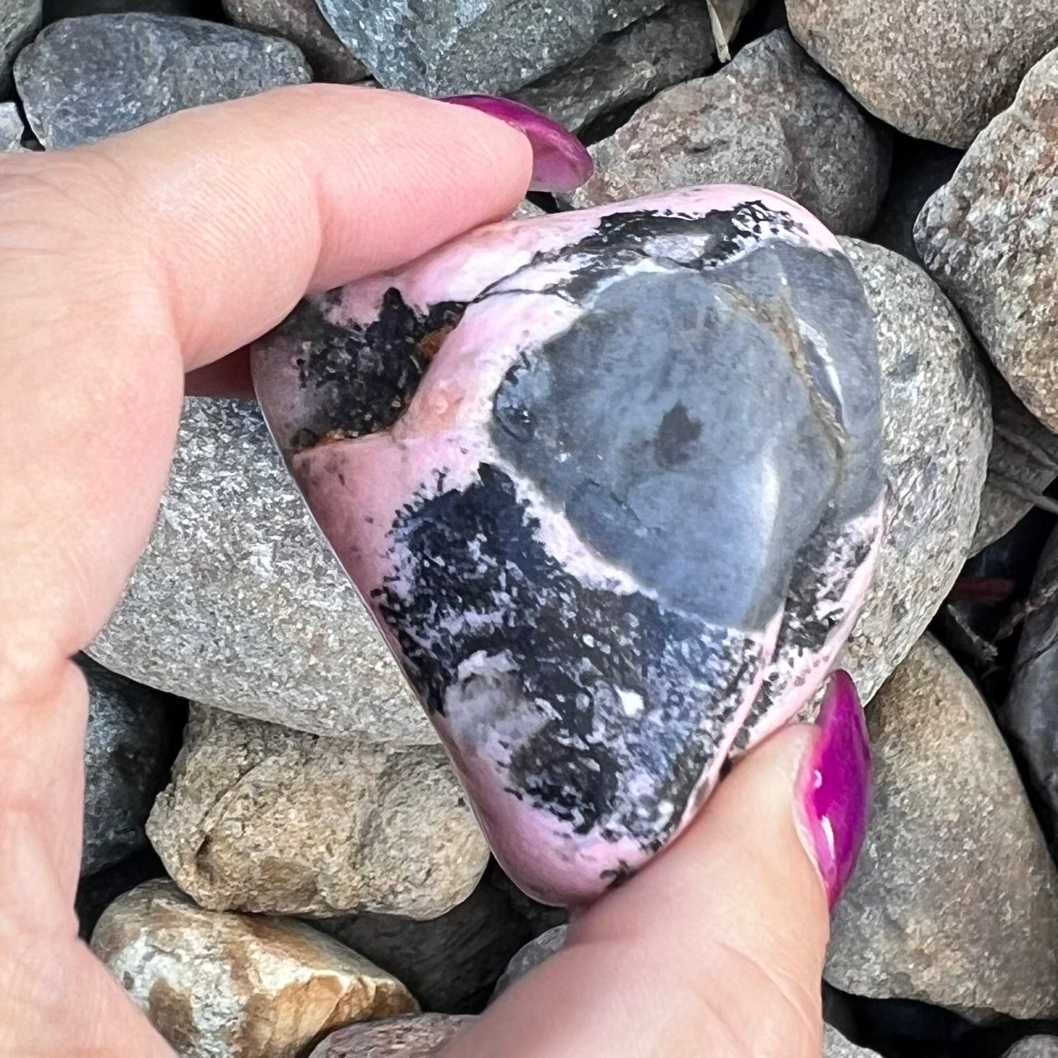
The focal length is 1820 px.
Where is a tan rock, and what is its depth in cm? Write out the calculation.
Pixel: (315, 824)
Opposite edges: (157, 802), (487, 849)
Apparent size = √((487 − 157)² + (849 − 802)²) = 333 px
Real size ≈ 4.1 cm
Depth = focal length × real size / apparent size = 1820 × 4.1 / 333 = 22.4 cm
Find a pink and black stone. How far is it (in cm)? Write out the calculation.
Pixel: (597, 498)
Opposite edges: (581, 900), (608, 208)
Apparent size = √((608 − 581)² + (900 − 208)²) = 693 px
Real size ≈ 5.8 cm
Depth = focal length × real size / apparent size = 1820 × 5.8 / 693 = 15.2 cm
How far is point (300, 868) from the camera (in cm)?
22.1
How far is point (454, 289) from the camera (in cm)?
15.8
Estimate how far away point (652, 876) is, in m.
0.15
